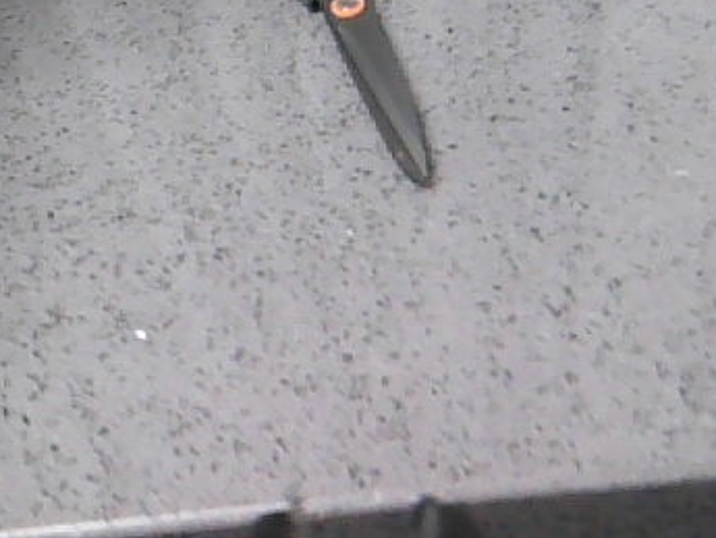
The spot at pixel <295, 441> is at a depth of 23 cm.
Of the spot at pixel <248, 221> and the spot at pixel <669, 501>, nearest the camera position is the spot at pixel <669, 501>.
From the viewpoint of this photo, the spot at pixel <461, 379> is 24 cm away.
